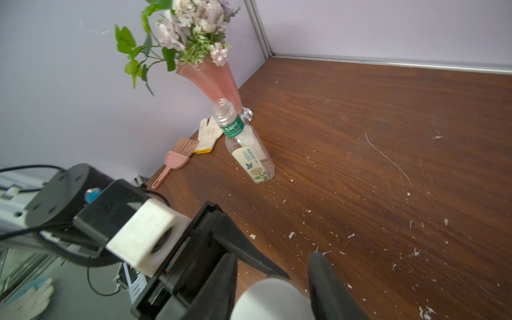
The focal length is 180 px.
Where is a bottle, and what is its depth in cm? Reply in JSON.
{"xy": [244, 144], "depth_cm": 34.8}
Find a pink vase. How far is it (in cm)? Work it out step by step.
Pixel: (210, 77)
Opposite edges: (210, 99), (231, 72)
Size in pixels = √((231 - 210)² + (99 - 72)²) = 34 px
Real size ≈ 8.7 cm
Depth = focal length · real size / size in pixels = 180 · 8.7 / 34 = 46.1 cm
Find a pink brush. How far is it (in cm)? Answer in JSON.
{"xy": [178, 156], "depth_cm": 61.3}
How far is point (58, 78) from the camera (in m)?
0.439
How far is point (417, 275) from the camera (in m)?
0.255
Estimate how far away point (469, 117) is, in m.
0.351
